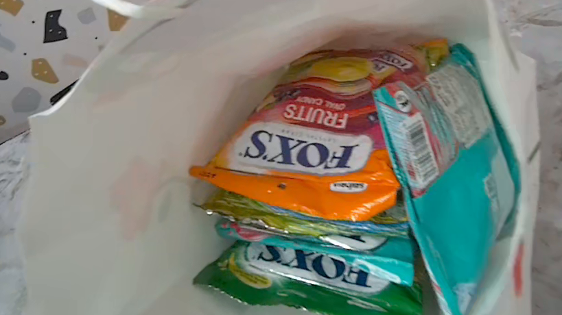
1. If the arm swaps the places of the green packet located at x=263, y=274 and the teal packet located at x=455, y=166, which way does the green packet located at x=263, y=274 travel in the image, right or left?
Right
2. Tracing a straight line with your finger from the green packet located at x=263, y=274 toward the teal packet located at x=455, y=166, do you move right or left?
Right
